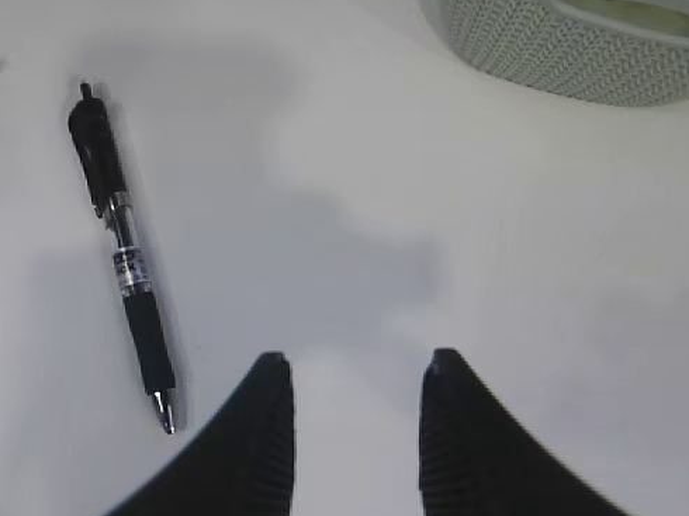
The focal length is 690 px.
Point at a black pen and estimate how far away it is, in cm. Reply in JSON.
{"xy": [87, 123], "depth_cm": 28.4}
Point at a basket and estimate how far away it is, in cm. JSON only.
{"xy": [516, 24], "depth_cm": 26.6}
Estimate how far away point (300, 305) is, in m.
0.283
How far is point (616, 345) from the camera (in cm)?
29.5
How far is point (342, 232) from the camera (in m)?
0.294
